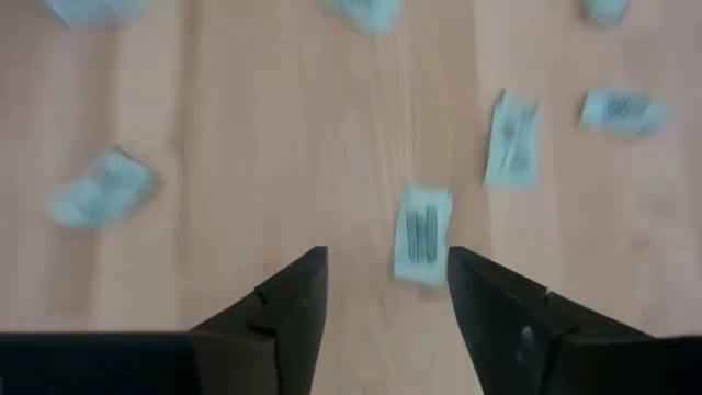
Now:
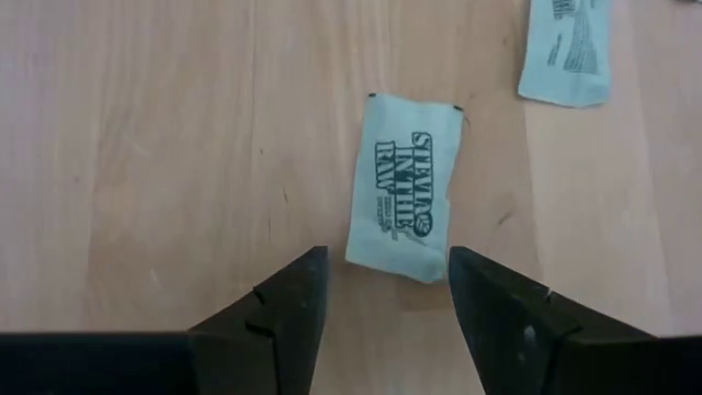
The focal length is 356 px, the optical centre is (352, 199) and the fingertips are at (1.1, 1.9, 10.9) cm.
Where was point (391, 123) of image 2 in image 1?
[415, 201]
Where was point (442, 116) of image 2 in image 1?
[442, 196]
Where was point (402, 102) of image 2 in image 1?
[420, 189]
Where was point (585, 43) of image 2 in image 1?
[522, 153]
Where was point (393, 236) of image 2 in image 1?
[417, 261]
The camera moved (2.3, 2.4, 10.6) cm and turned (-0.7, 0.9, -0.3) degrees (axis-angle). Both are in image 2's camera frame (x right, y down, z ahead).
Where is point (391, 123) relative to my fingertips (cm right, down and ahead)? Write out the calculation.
In image 1: (415, 201)
Lens distortion: small
With the camera's turn undone = (415, 201) rotated by (0.7, -0.9, 0.3) degrees = (409, 197)
Shift in y = 197 - 123 = 74 px
Pixels from centre = 197 - 199 = -2 px
Depth = (focal length * move down - pixels from centre * move ahead) / shift = (356 * 2.4 - (-2) * 10.6) / 74 = (854.4 - (-21.2)) / 74 = 875.6 / 74 = 11.8 cm
Right of the camera = (x - centre x) * depth / focal length = (391 - 352) * 11.8 / 356 = 1.3 cm
Down from the camera = (y - centre y) * depth / focal length = (123 - 199) * 11.8 / 356 = -2.5 cm
From the fingertips = (right, down, depth) - fingertips = (1.3, -2.5, 11.8) - (1.1, 1.9, 10.9) = (0.2, -4.4, 0.9) cm
Between the fingers? no
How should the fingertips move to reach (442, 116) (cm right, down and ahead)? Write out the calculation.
In image 1: (442, 196)
Lens distortion: small
With the camera's turn undone = (442, 196) rotated by (0.7, -0.9, 0.3) degrees = (436, 192)
Shift in y = 192 - 116 = 76 px
Pixels from centre = 192 - 199 = -7 px
Depth = (focal length * move down - pixels from centre * move ahead) / shift = (356 * 2.4 - (-7) * 10.6) / 76 = (854.4 - (-74.2)) / 76 = 928.6 / 76 = 12.2 cm
Right of the camera = (x - centre x) * depth / focal length = (442 - 352) * 12.2 / 356 = 3.1 cm
Down from the camera = (y - centre y) * depth / focal length = (116 - 199) * 12.2 / 356 = -2.8 cm
From the fingertips = (right, down, depth) - fingertips = (3.1, -2.8, 12.2) - (1.1, 1.9, 10.9) = (2.0, -4.7, 1.3) cm
Between the fingers? no
